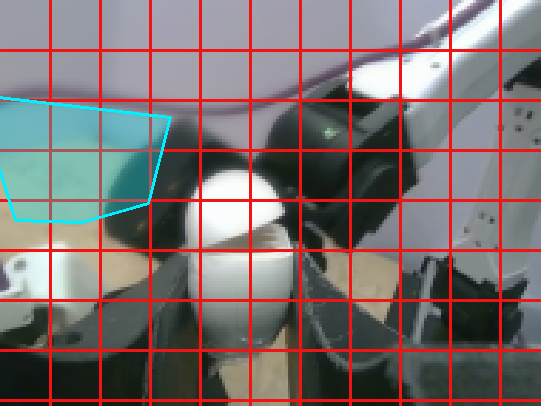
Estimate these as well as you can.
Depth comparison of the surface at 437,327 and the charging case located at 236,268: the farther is the surface at 437,327.
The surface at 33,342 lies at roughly 9.0in from the camera.
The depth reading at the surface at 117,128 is 39.7in.
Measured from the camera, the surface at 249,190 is 5.1in away.
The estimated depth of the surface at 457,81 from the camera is 11.1in.
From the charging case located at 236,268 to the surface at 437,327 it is 19.3in.
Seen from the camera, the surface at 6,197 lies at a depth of 26.6in.
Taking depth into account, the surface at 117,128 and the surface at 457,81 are 34.1in apart.
